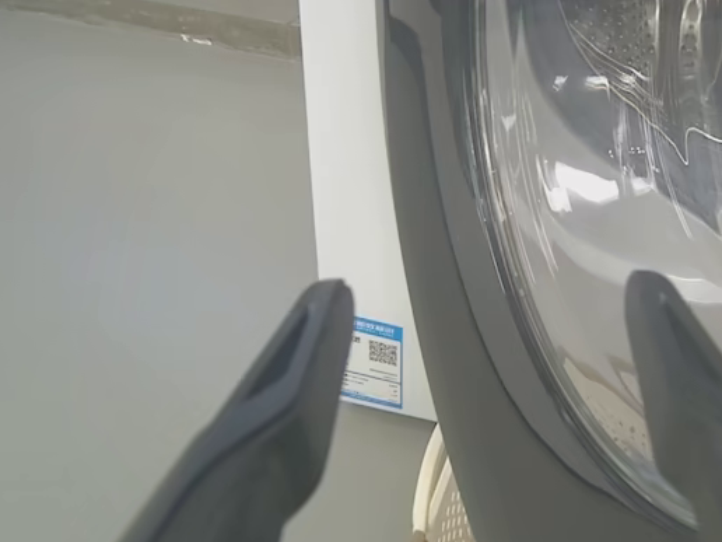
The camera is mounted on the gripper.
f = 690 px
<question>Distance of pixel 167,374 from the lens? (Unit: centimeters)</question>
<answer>73.4</answer>
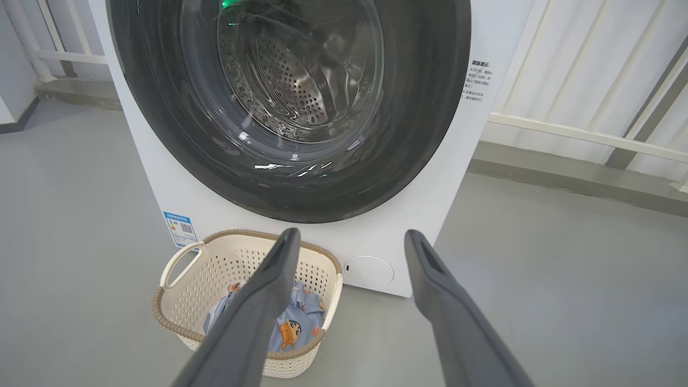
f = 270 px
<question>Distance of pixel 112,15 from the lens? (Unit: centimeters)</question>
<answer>32.7</answer>
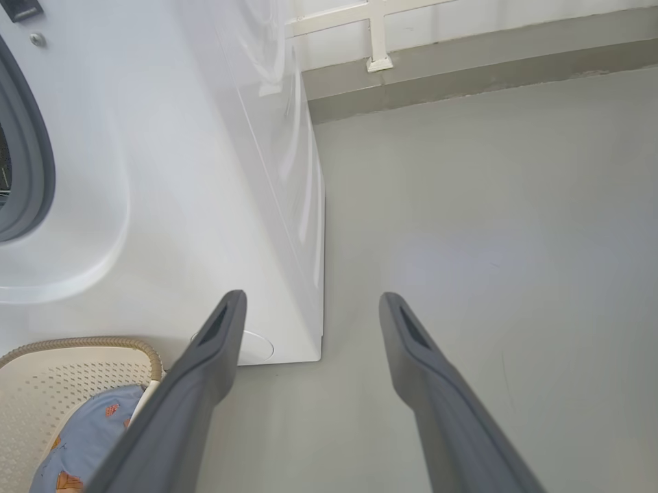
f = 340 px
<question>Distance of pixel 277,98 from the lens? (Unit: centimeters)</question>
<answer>36.7</answer>
